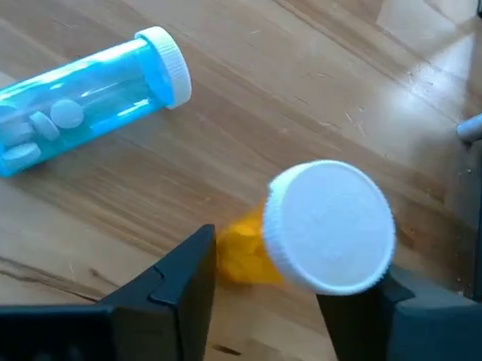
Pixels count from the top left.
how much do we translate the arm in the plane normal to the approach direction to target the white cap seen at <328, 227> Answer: 0.5 cm to the right, 2.9 cm up
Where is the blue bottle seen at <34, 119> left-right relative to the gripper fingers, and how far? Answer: 6.8 cm to the left
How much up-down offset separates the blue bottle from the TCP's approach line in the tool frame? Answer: 3.9 cm up
